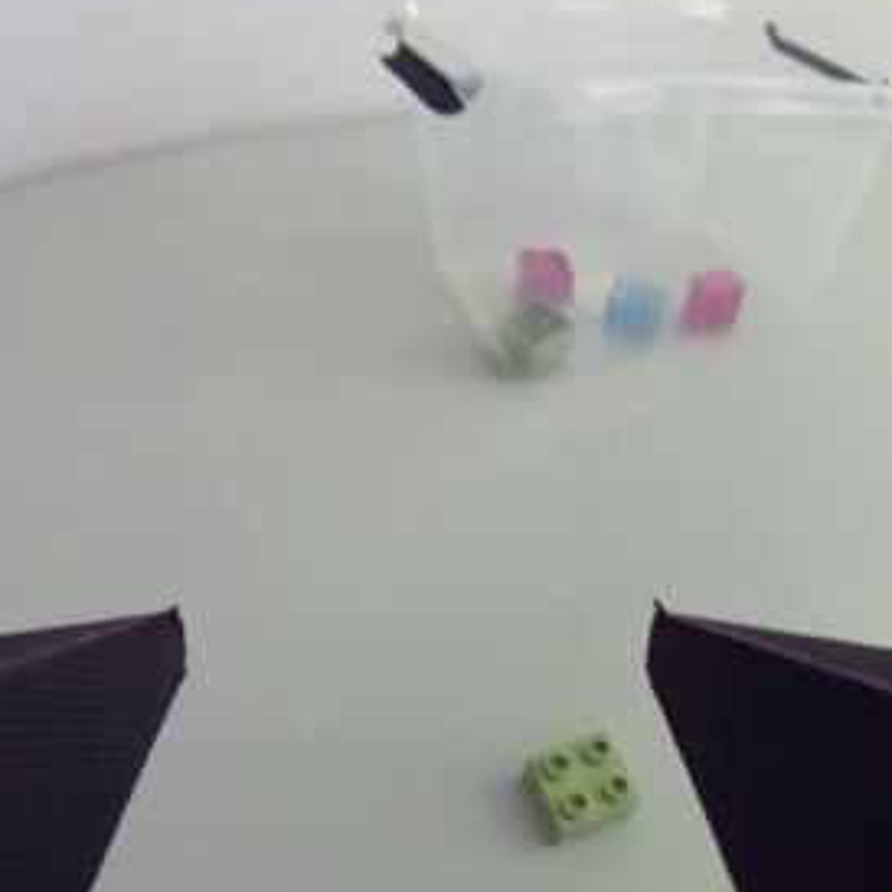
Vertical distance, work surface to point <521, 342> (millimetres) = 25
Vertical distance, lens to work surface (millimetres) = 272
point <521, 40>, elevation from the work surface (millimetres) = 150
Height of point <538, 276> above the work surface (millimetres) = 63
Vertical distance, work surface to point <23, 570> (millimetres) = 0
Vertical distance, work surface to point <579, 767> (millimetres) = 19
